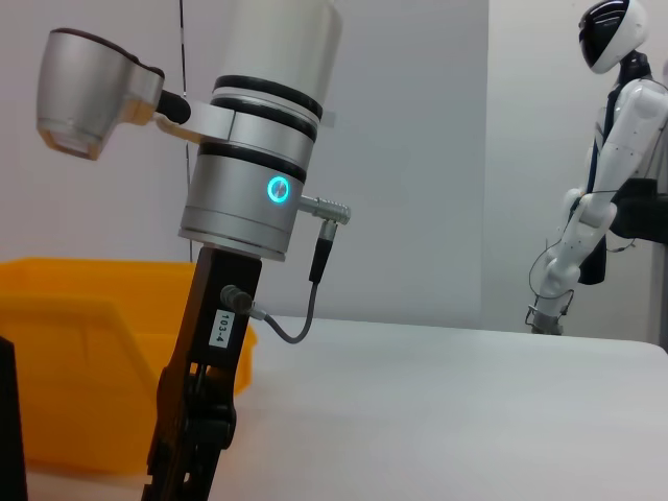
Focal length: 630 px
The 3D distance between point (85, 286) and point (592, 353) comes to 50 cm.
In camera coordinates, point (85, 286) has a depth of 53 cm.
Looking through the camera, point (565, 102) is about 239 cm away.
